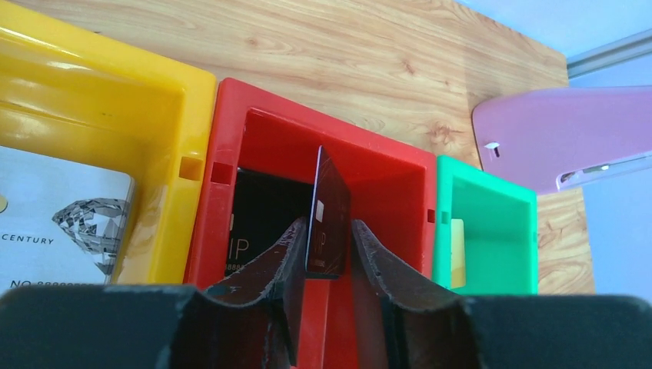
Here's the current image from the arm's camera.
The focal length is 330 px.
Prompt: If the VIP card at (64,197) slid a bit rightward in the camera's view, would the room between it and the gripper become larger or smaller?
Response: smaller

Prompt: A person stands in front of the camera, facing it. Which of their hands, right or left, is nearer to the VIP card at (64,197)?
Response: right

